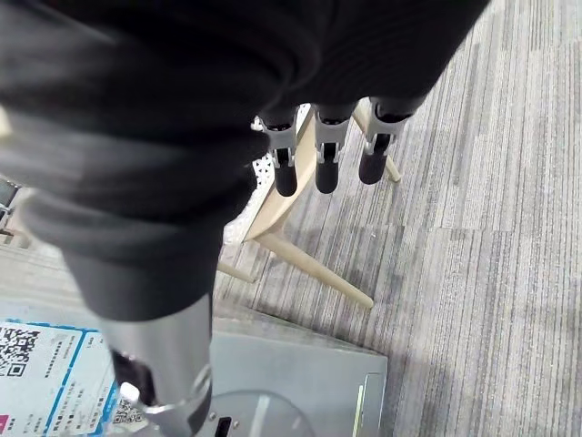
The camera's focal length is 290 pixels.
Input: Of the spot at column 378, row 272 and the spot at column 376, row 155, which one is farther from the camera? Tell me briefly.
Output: I think the spot at column 378, row 272.
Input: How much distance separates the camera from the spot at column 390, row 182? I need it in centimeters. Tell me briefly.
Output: 78.9 centimetres from the camera.
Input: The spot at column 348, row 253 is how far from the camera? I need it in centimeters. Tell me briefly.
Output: 76.8 centimetres.
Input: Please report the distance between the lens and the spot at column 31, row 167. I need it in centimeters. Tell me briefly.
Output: Around 4.6 centimetres.
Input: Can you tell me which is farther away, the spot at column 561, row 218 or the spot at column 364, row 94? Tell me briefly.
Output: The spot at column 561, row 218 is deeper.
